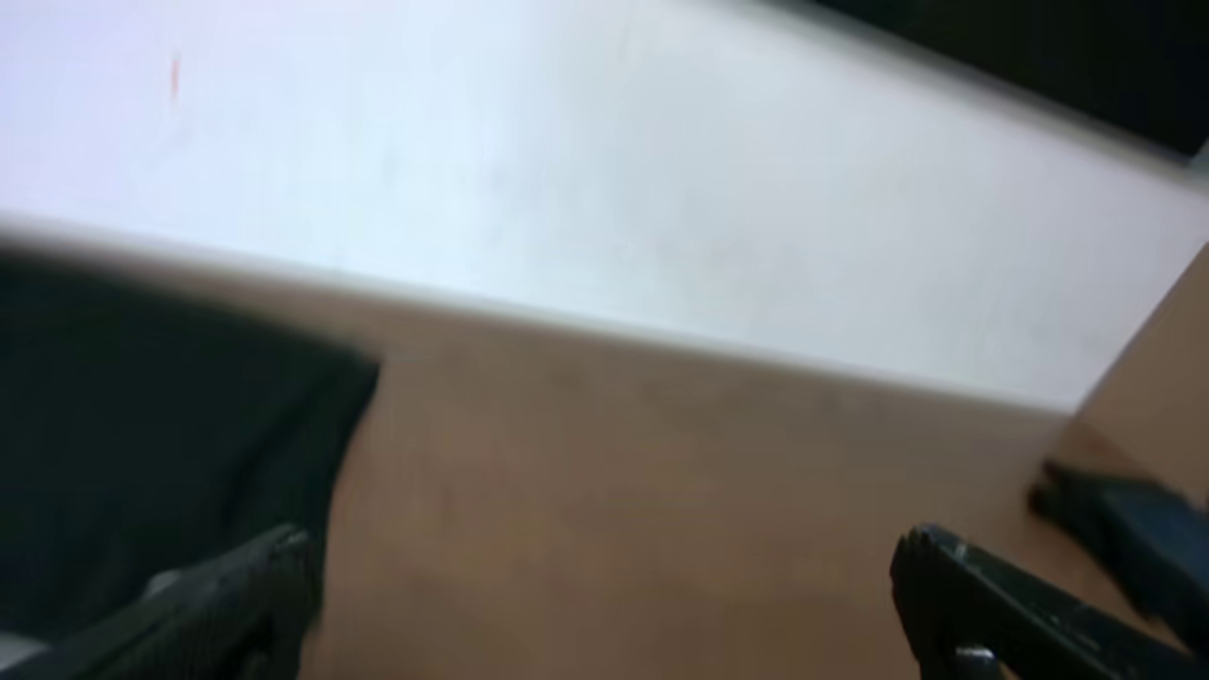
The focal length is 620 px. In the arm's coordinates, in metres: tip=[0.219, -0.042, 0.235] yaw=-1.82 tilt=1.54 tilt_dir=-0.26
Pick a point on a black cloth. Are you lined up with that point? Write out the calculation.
Black cloth: at (182, 408)
Where the gripper would land if lowered vertically: below the image
Gap right in the image ~ -0.180 m
Gap up in the image ~ 0.199 m
Image right, in the arm's axes = (cos(yaw), sin(yaw)) = (cos(-1.82), sin(-1.82)) = (-0.247, -0.969)
Image up, in the arm's axes = (-sin(yaw), cos(yaw)) = (0.969, -0.247)
Move = gap right * image right + gap up * image up = -0.180 * (-0.247, -0.969) + 0.199 * (0.969, -0.247) = (0.237, 0.125) m
New position = tip + move = (0.219, -0.042) + (0.237, 0.125) = (0.456, 0.083) m
Distance to move = sqrt(0.237**2 + 0.125**2) = 0.268 m
Lined up (within 0.02 m)? 0.268 >= 0.02, so no
